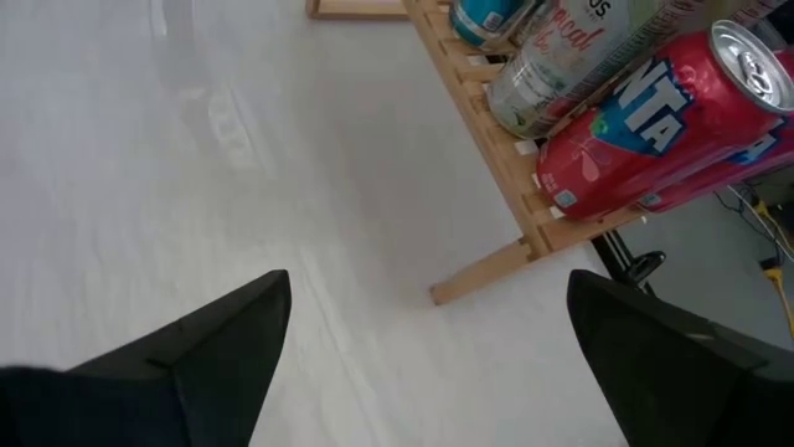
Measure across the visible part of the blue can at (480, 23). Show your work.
Actual span ≈ 4.6 cm
Edges: (450, 23), (511, 23)
Span in the image = 511 - 450 = 61 px
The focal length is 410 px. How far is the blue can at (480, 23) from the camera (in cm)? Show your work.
Distance from the camera = focal length × actual span / span in the image = 410 × 4.6 / 61 = 30.9 cm
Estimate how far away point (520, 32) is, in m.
0.310
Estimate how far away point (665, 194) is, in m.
0.283
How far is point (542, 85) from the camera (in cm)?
25.1
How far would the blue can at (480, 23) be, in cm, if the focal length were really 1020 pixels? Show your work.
Distance from the camera = focal length × actual span / span in the image = 1020 × 4.6 / 61 = 76.9 cm
